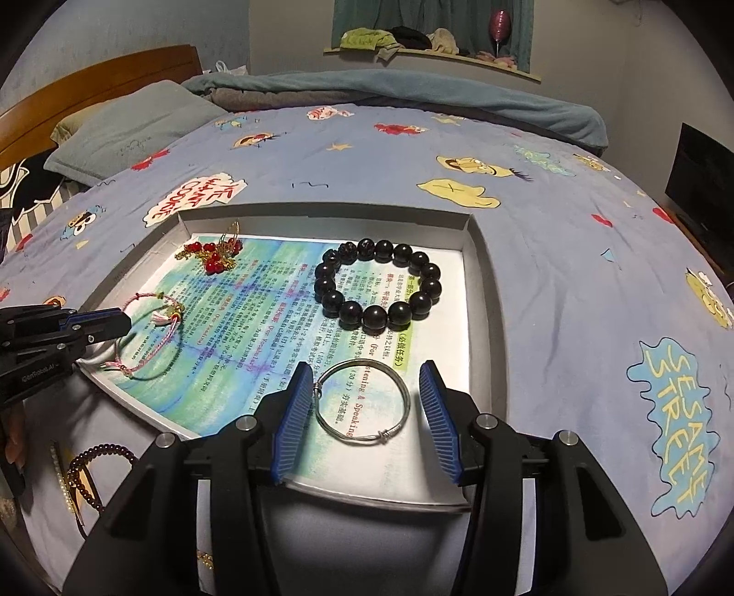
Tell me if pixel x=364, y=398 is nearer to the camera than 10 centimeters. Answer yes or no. no
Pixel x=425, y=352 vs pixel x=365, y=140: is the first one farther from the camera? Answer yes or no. no
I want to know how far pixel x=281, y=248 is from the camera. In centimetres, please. around 23.2 centimeters
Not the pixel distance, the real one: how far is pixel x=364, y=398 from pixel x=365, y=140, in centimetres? around 50.8 centimeters
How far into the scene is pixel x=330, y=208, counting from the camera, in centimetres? around 22.1 centimeters
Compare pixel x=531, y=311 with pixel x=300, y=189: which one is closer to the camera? pixel x=531, y=311
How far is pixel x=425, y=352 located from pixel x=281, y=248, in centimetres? around 15.0 centimeters
